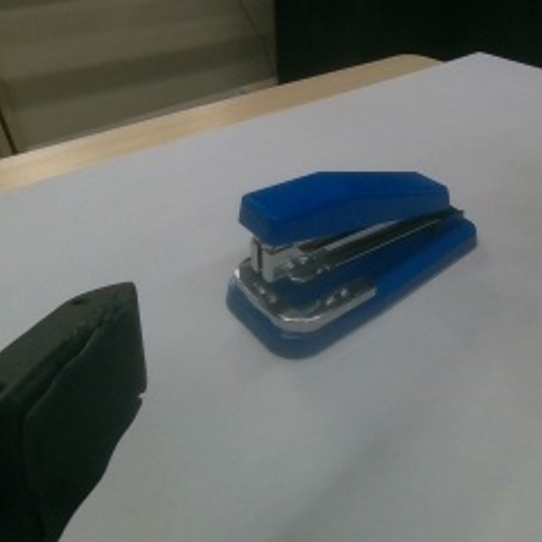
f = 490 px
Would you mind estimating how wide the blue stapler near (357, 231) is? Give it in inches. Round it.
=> 3 in
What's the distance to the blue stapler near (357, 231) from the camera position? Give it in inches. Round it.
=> 9 in
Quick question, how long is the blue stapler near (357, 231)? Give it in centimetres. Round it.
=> 11 cm
